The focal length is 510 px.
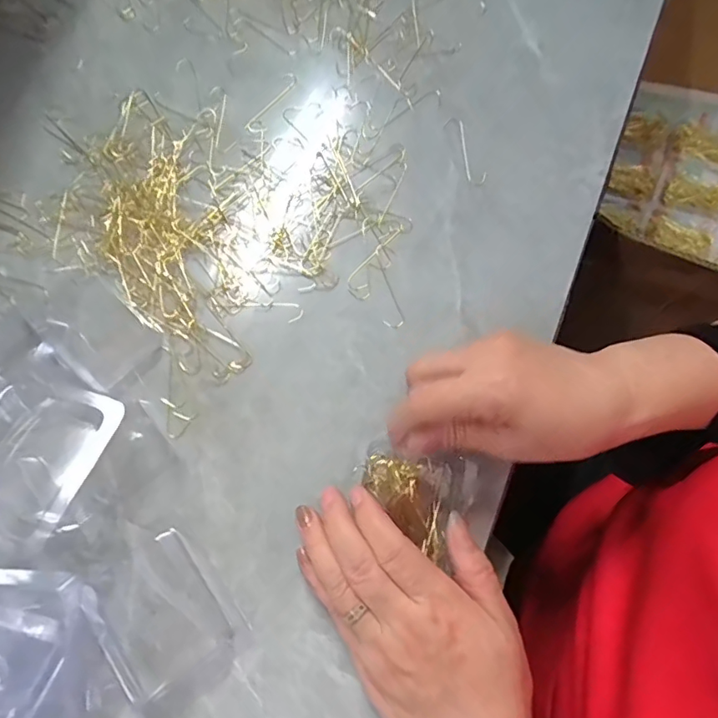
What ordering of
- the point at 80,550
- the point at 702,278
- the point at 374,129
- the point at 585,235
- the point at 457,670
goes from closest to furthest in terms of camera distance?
the point at 457,670
the point at 80,550
the point at 585,235
the point at 374,129
the point at 702,278

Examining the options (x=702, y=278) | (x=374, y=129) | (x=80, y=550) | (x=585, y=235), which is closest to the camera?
(x=80, y=550)

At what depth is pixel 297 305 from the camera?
1.158 feet

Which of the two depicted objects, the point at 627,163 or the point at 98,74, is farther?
the point at 627,163

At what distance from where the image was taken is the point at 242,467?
320 millimetres

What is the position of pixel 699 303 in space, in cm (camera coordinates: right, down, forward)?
(32.0, -5.2, 48.2)

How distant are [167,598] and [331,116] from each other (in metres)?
0.356

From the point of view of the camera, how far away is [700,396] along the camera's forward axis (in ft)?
0.902

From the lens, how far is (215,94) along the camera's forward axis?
0.411 m

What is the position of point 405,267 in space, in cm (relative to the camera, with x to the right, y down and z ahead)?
(3.3, -6.5, 36.2)

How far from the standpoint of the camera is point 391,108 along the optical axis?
1.328ft

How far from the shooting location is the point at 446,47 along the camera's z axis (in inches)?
16.53

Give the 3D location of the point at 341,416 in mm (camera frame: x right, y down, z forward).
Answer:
(-11, 37, 329)

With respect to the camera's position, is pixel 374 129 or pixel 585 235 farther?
pixel 374 129

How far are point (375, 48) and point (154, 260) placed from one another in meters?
0.252

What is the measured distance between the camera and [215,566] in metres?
0.303

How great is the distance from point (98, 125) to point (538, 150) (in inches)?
13.65

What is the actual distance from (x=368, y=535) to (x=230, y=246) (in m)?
0.220

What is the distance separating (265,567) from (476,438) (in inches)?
5.73

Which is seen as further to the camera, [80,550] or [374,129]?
[374,129]

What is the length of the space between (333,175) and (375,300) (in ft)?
0.351

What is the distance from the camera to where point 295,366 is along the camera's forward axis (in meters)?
0.340

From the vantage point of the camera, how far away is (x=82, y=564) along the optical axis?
0.985 feet
